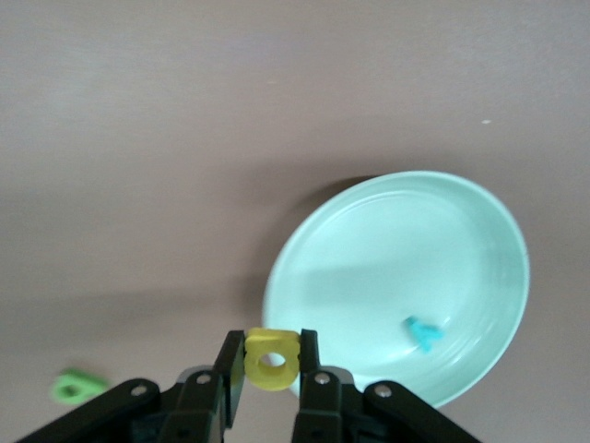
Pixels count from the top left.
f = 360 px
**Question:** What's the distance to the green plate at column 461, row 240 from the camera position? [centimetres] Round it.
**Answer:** I'd say 27 centimetres.

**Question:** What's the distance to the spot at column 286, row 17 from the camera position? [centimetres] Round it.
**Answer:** 22 centimetres.

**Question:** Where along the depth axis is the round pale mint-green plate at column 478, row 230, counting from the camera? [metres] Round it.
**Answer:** Maybe 0.26 metres.

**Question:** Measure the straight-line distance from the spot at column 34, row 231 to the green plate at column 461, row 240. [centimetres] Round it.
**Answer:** My estimate is 30 centimetres.

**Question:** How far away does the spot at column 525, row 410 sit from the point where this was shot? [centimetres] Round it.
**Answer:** 33 centimetres.

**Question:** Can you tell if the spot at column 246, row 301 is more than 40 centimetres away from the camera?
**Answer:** no

